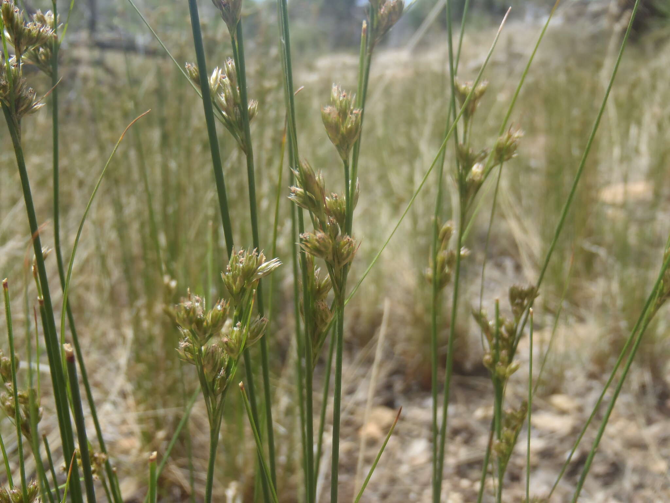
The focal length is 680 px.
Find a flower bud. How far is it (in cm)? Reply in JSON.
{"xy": [466, 92], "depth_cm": 14.3}
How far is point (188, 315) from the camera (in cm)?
10.6
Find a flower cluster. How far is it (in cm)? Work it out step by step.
Location: (504, 334)
Endpoints: (492, 378), (517, 286)
Span in the image = √((517 − 492)² + (378 − 286)²) = 95 px
Physical span ≈ 2.0 cm
Depth = focal length × physical span / span in the image = 680 × 2.0 / 95 = 14.3 cm
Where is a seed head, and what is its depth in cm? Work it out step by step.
Location: (342, 121)
Endpoints: (337, 84), (345, 160)
Span in the image = √((345 − 337)² + (160 − 84)²) = 76 px
Physical span ≈ 1.2 cm
Depth = focal length × physical span / span in the image = 680 × 1.2 / 76 = 10.7 cm
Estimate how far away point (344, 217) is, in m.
0.111
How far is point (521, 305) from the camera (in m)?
0.143
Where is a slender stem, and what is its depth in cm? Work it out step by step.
Location: (256, 240)
Endpoints: (240, 22), (273, 481)
Span in the image = √((273 − 240)² + (481 − 22)²) = 460 px
Physical span ≈ 8.0 cm
Depth = focal length × physical span / span in the image = 680 × 8.0 / 460 = 11.8 cm
